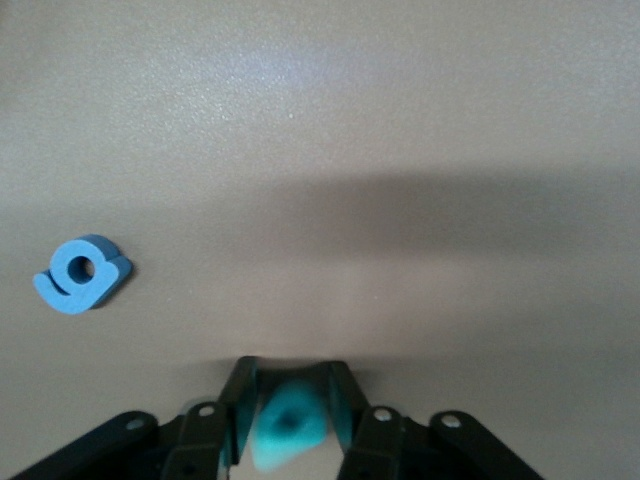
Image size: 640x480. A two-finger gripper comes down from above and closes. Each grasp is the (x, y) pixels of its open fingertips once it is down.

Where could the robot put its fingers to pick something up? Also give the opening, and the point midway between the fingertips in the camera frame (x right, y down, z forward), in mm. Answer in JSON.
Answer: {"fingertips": [[44, 231], [130, 314]], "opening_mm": 46, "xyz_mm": [-92, 12, 151]}

